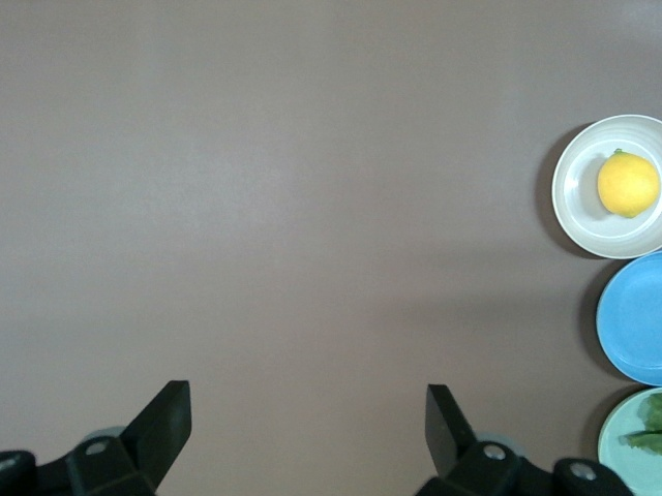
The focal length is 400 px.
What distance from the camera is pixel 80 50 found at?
57.8cm

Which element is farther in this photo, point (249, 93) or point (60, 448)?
point (60, 448)

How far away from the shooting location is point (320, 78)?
57.2 cm

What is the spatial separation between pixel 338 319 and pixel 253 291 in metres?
0.134

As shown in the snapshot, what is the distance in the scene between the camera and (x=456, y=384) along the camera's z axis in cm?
60.5

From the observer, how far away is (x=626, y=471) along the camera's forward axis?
1.957 feet

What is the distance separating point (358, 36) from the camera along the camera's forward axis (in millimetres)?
566

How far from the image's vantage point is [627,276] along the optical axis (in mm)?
570

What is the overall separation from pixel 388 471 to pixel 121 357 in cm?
45.1

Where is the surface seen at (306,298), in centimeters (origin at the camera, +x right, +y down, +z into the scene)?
(-4.1, 6.8, 60.0)

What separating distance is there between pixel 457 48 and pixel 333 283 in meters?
0.381

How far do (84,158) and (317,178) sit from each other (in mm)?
348

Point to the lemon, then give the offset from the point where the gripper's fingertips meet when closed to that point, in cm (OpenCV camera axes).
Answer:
[628,185], offset (39.0, -14.9, 34.8)

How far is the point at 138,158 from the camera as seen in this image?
0.589 meters

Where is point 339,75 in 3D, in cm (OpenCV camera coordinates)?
(0.8, -25.3, 57.1)

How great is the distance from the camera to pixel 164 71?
1.894 feet
